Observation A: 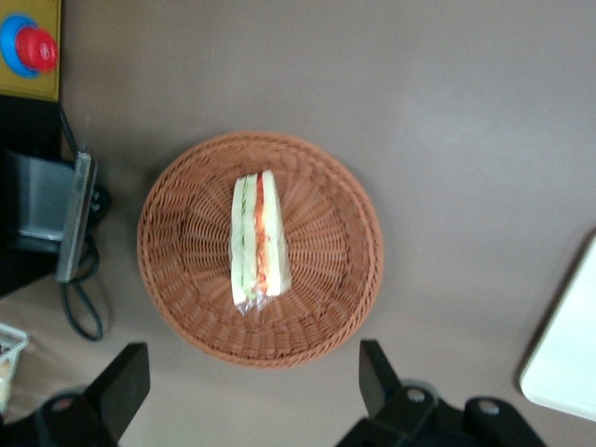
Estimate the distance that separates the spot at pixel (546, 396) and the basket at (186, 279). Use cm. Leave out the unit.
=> 52.2
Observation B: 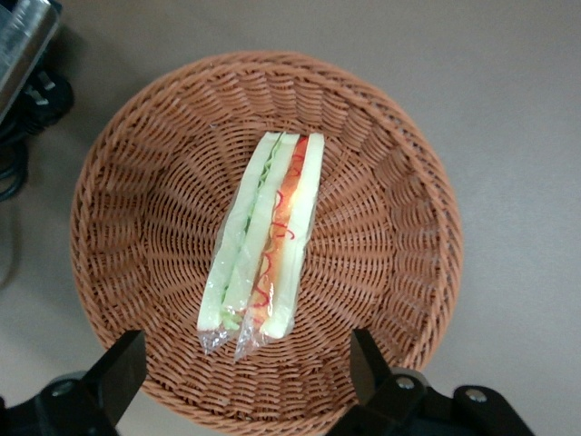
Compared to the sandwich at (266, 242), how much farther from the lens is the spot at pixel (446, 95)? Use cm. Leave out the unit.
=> 6.7
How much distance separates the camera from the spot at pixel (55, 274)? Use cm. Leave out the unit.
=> 33.8
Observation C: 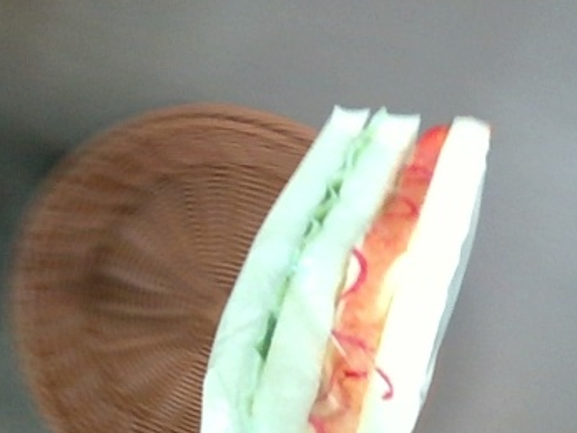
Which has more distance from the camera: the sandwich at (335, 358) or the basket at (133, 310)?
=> basket
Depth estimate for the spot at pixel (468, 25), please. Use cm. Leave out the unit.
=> 44.6
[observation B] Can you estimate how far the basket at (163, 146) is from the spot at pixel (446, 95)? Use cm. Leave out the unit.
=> 22.9
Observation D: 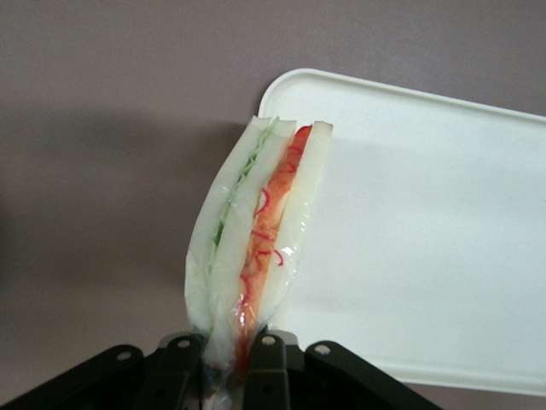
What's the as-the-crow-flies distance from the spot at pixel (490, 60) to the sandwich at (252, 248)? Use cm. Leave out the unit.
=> 25.2
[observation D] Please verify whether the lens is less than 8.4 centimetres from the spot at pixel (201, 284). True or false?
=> False.
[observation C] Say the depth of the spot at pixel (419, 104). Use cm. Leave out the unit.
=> 45.6
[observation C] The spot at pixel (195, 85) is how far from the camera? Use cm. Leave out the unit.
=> 48.7
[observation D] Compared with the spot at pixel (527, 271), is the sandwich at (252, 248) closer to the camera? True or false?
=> True.
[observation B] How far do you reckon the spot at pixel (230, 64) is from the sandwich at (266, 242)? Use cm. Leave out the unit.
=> 12.2
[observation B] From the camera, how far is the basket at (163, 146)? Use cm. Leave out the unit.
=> 28.2
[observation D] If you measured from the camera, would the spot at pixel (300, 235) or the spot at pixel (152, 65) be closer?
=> spot at pixel (300, 235)
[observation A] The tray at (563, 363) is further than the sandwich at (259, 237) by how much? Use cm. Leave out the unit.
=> 10.6
